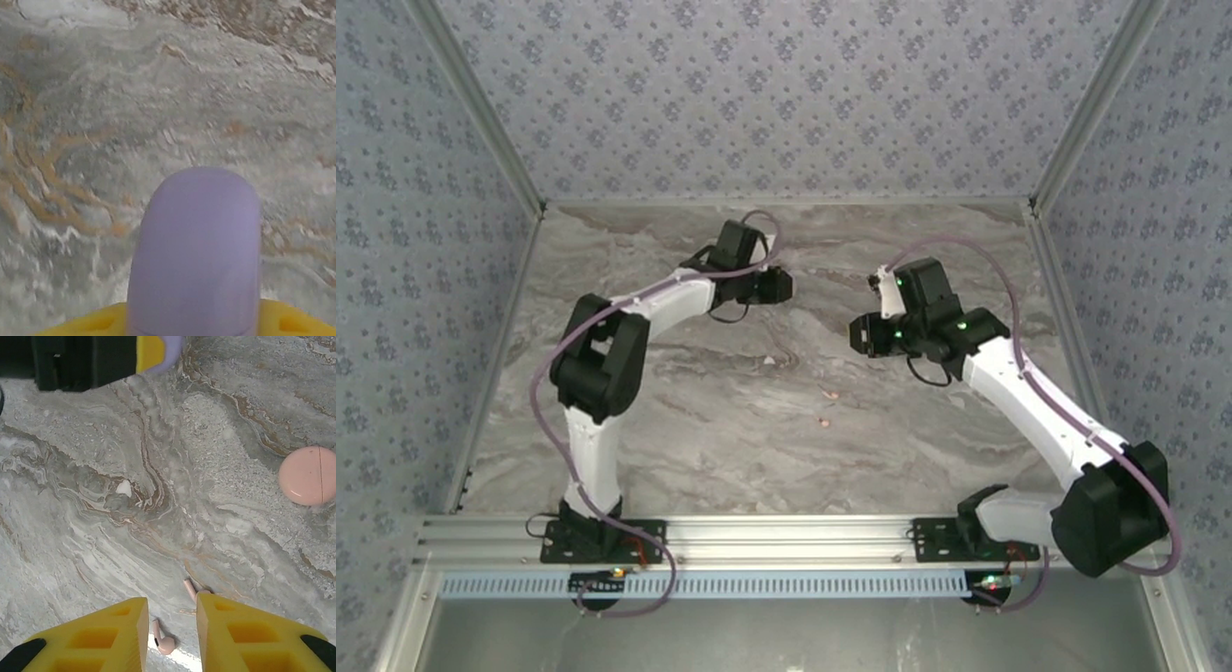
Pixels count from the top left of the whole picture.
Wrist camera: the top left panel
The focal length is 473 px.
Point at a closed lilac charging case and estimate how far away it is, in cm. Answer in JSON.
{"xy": [195, 238], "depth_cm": 6.8}
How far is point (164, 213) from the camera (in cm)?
7.1
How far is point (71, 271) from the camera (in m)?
0.153
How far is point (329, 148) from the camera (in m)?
0.213
